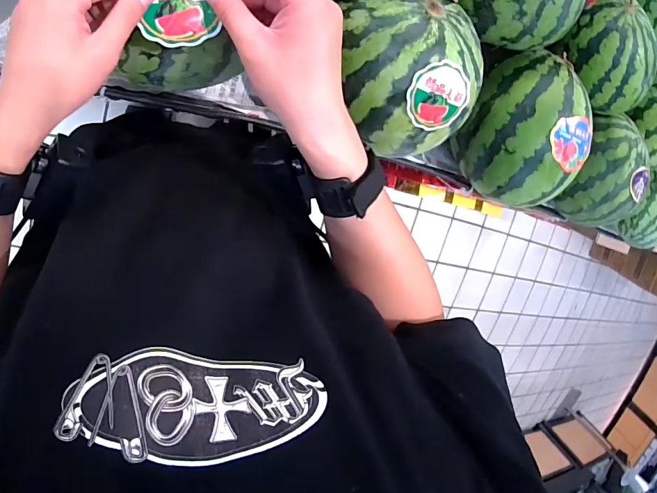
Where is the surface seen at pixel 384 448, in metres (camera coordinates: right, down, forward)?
(0.033, 0.100, 0.198)

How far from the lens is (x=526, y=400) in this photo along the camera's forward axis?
107.43 inches

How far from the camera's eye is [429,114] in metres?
0.372

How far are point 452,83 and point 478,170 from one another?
0.593 ft

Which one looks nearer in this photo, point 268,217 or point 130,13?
point 130,13

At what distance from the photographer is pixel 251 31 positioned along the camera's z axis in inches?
9.49

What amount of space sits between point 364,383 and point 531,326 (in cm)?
254.5

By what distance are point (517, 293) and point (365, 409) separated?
228.1cm

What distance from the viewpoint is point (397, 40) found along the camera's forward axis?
0.333 meters

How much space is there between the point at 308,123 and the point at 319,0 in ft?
0.261

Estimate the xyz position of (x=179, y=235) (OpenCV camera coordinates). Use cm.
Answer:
(-10.6, -0.7, 29.1)

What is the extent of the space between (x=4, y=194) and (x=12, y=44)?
0.099 m

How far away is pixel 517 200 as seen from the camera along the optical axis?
0.521 meters

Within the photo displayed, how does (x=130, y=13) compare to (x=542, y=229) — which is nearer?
(x=130, y=13)

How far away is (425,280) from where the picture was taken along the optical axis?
378 millimetres

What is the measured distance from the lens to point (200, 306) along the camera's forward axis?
247 millimetres

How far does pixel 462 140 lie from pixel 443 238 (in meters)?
1.376

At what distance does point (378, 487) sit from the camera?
0.588 ft

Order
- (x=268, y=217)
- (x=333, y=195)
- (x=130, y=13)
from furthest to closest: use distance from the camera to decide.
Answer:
1. (x=268, y=217)
2. (x=333, y=195)
3. (x=130, y=13)

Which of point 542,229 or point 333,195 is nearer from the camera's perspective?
point 333,195

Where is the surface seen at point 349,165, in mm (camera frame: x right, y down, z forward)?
(16, -54, 289)

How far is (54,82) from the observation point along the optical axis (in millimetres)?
193

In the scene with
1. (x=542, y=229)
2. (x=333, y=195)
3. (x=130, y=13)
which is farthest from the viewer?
(x=542, y=229)
